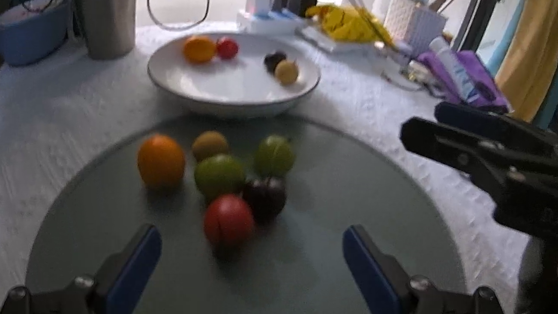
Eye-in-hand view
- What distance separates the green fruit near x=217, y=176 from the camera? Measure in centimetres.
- In this image, the depth of the green fruit near x=217, y=176 is roughly 15.8 centimetres.
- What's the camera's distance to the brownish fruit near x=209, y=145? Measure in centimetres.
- Looking through the camera, the brownish fruit near x=209, y=145 is about 18.0 centimetres away.
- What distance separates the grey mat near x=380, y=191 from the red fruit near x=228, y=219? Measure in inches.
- distance from the grey mat near x=380, y=191 to the red fruit near x=228, y=219 is roughly 5.2 inches
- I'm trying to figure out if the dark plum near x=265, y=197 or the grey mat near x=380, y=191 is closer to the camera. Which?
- Of the grey mat near x=380, y=191 and the dark plum near x=265, y=197, the one nearer the lens is the dark plum.
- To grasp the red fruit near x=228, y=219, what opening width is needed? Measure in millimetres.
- For the red fruit near x=228, y=219, the width is 27 millimetres.
